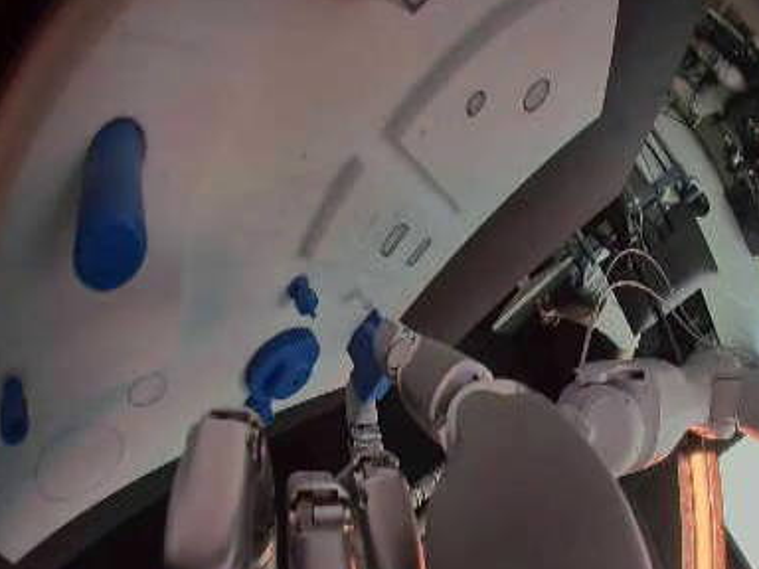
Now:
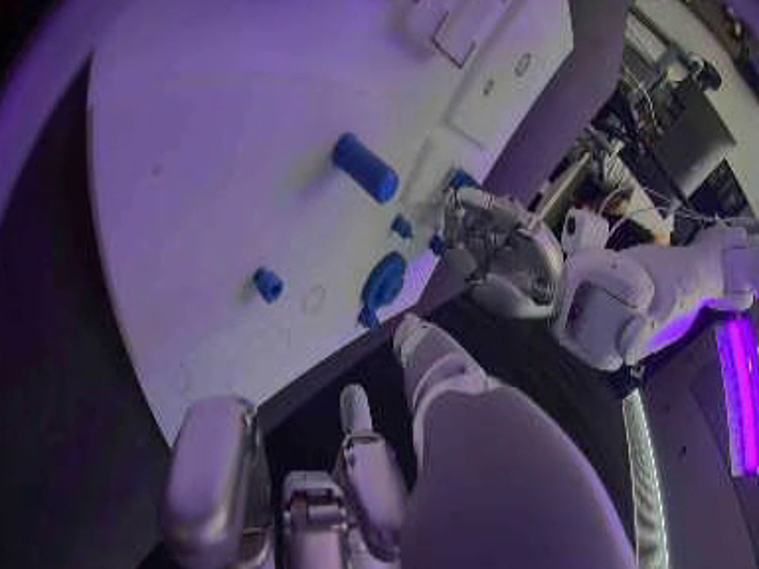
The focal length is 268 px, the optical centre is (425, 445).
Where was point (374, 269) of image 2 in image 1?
[263, 347]
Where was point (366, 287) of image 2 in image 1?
[250, 368]
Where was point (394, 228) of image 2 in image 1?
[291, 294]
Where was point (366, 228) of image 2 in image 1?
[229, 291]
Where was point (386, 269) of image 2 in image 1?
[282, 349]
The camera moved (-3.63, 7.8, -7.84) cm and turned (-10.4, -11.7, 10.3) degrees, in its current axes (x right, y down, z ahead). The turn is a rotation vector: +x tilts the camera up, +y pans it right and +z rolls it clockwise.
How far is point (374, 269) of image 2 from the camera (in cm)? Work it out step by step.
Same point in image 1: (263, 347)
Lens distortion: too large to triangulate
Depth ≈ 24.5 cm
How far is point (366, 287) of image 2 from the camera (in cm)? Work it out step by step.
Same point in image 1: (250, 368)
Lens distortion: too large to triangulate
Depth ≈ 25.4 cm
